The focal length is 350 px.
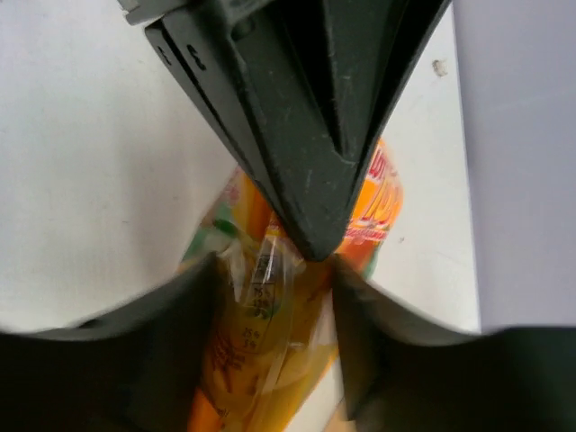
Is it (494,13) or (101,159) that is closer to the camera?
(101,159)

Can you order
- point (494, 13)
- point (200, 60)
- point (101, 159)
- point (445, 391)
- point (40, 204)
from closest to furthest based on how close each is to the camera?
point (445, 391) → point (200, 60) → point (40, 204) → point (101, 159) → point (494, 13)

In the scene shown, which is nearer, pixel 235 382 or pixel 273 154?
pixel 273 154

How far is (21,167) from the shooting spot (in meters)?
0.24

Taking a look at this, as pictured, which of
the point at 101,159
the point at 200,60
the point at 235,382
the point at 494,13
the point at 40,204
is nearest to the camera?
the point at 200,60

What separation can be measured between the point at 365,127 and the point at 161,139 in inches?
9.40

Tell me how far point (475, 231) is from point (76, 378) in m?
0.60

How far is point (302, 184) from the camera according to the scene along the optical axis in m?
0.09

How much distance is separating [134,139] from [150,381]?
257mm

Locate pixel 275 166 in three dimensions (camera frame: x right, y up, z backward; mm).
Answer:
(-3, 13, -86)

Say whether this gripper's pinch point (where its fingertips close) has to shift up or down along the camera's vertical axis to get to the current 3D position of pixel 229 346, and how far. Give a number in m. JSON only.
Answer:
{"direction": "down", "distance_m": 0.026}

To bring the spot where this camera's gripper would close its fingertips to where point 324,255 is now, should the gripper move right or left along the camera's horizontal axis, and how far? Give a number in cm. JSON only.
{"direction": "right", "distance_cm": 1.8}

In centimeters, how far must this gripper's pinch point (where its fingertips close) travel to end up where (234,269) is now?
2.8

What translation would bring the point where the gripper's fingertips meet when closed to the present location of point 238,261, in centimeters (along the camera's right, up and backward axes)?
(-1.1, 0.3, 2.6)

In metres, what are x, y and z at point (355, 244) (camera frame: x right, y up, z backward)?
(0.026, -0.009, -0.135)

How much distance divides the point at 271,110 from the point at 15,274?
0.25m

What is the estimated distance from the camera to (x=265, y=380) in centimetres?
11.7

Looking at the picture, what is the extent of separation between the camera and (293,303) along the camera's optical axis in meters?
0.12

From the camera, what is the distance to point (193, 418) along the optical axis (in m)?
0.10

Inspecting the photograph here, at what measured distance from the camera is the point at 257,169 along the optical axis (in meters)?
0.09

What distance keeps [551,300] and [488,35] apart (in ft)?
1.27

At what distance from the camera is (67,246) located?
25.5 cm

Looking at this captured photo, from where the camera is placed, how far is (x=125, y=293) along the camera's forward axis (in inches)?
10.83

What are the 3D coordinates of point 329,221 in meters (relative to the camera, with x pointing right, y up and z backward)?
(0.013, 0.000, -0.107)

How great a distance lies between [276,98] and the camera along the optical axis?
77 millimetres

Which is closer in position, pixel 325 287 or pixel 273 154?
pixel 273 154

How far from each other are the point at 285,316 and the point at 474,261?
1.710ft
